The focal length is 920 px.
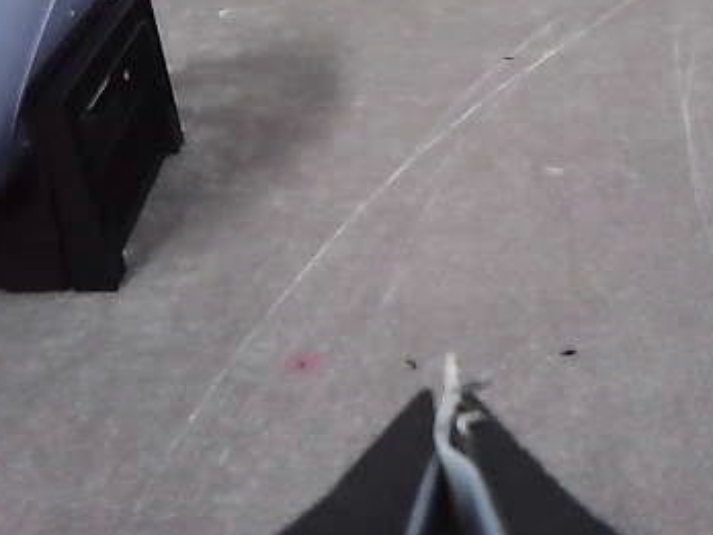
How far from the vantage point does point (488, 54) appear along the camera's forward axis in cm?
51.2

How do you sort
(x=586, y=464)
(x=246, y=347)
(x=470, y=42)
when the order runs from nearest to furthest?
(x=586, y=464)
(x=246, y=347)
(x=470, y=42)

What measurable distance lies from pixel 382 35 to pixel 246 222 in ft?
0.661

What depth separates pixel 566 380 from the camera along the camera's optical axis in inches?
11.80

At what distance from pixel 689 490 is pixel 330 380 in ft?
0.389

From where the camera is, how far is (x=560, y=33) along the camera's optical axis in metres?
0.529

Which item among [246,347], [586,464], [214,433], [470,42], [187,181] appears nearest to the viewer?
[586,464]

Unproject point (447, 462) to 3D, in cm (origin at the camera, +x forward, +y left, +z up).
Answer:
(10.9, -1.1, -2.3)

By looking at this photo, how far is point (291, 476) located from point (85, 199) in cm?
13.4

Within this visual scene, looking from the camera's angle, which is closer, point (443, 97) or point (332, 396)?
point (332, 396)

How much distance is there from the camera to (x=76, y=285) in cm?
36.1

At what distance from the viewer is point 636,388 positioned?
293 mm

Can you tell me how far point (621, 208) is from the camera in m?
0.377

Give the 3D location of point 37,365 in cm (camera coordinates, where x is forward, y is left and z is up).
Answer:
(32.9, 10.7, -3.3)

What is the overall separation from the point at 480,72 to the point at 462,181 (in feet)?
0.377

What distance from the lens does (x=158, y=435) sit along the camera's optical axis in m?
0.297

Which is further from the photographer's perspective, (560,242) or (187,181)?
(187,181)

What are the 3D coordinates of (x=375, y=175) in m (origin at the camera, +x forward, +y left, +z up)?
(0.416, -0.009, 0.042)

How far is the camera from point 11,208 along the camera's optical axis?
1.154 feet

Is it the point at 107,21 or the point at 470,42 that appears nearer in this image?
the point at 107,21

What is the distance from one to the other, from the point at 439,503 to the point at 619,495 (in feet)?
0.540

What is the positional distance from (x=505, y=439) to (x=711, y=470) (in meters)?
0.178

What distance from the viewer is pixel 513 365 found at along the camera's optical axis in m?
0.308
